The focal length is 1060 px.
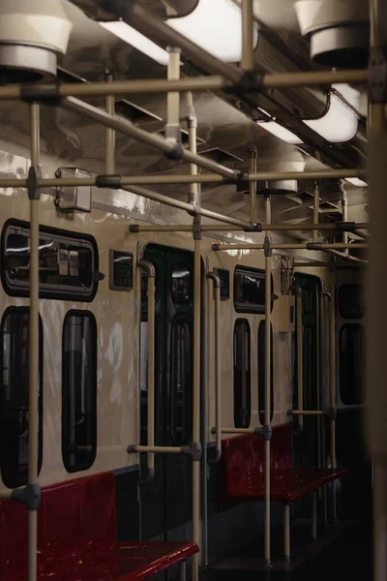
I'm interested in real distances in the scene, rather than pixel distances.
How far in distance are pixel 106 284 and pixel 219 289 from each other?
5.22ft

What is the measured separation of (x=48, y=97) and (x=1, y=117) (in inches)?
71.4

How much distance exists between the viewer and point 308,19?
12.7ft

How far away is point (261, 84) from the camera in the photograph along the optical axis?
10.9 feet

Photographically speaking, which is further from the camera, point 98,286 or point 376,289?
point 98,286

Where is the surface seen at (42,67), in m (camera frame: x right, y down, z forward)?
(-0.58, -0.85, 4.05)

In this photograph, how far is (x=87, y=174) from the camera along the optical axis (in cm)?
600

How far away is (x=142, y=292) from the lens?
707 cm

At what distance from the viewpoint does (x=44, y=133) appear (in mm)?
5770

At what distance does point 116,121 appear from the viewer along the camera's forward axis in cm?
413

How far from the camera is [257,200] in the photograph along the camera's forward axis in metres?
9.31

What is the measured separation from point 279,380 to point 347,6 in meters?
6.88

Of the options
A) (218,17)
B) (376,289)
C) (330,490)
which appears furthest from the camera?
(330,490)

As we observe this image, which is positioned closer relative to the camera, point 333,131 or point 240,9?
point 240,9

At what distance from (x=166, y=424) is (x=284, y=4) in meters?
3.92

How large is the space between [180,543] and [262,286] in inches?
147

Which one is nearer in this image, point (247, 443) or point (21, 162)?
point (21, 162)

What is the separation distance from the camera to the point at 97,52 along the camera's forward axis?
4.73 meters

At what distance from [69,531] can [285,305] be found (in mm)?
4922

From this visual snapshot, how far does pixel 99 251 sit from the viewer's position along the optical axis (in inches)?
254

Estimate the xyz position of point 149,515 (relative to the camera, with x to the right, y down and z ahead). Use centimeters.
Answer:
(-29, 149, 703)

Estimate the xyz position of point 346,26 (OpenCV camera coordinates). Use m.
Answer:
(0.54, -0.93, 3.74)

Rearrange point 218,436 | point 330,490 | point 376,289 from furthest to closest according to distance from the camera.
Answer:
1. point 330,490
2. point 218,436
3. point 376,289
